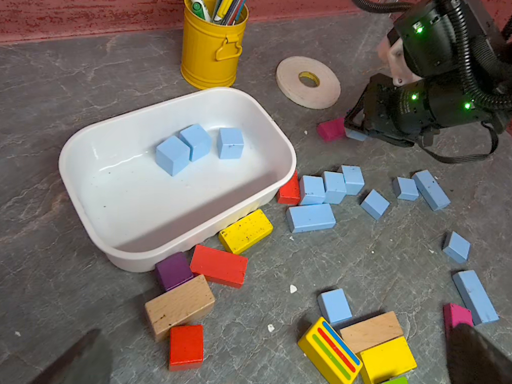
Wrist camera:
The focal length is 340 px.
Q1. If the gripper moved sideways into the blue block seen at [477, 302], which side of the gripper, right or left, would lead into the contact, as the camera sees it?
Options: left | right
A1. right

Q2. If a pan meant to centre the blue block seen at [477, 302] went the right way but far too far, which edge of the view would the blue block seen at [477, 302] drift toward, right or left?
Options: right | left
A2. left

